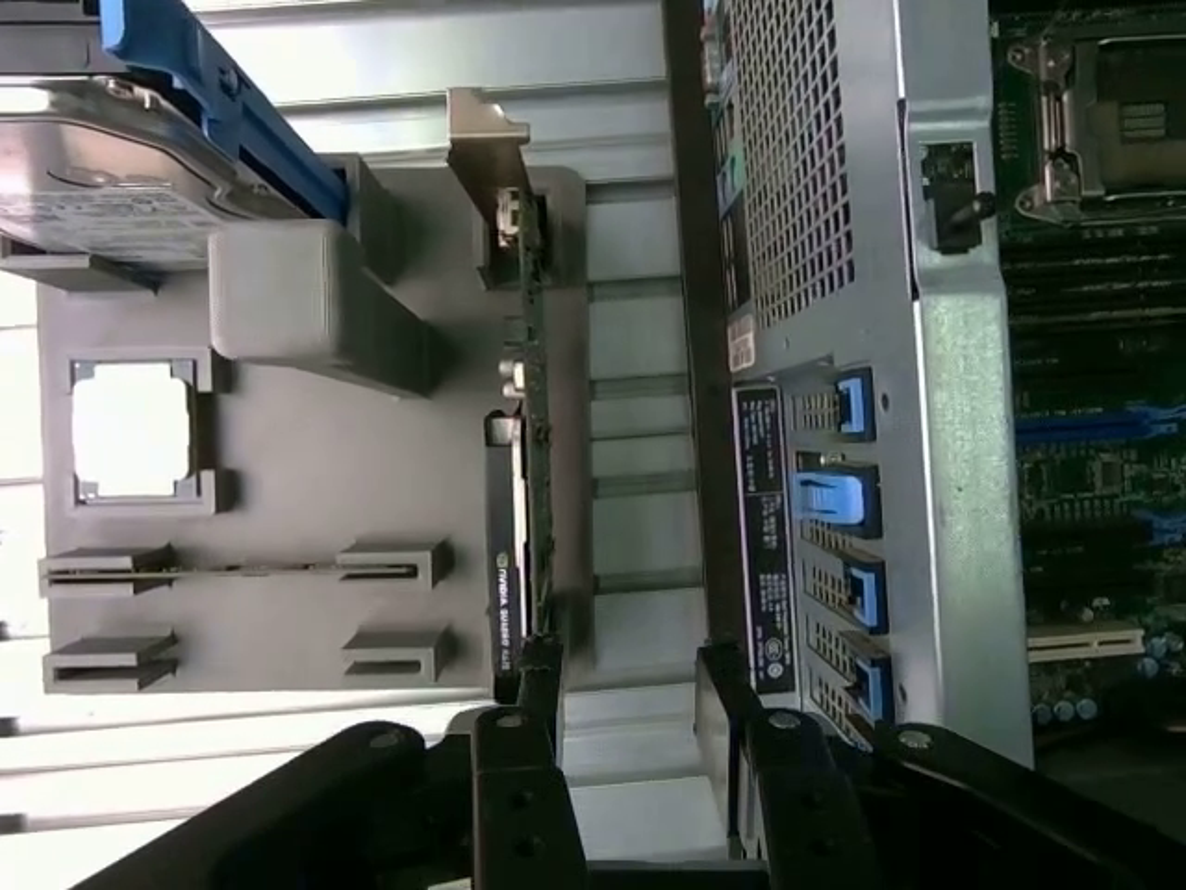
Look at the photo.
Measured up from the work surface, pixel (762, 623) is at 1.8 cm.
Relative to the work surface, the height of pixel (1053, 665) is 2.8 cm.
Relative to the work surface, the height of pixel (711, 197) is 1.8 cm.
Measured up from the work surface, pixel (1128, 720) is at 3.3 cm.
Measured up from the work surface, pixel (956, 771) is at 20.6 cm.
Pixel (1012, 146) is 2.7 cm above the work surface.
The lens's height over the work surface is 29.6 cm.
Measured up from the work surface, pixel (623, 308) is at 0.0 cm.
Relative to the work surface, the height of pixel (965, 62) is 17.0 cm.
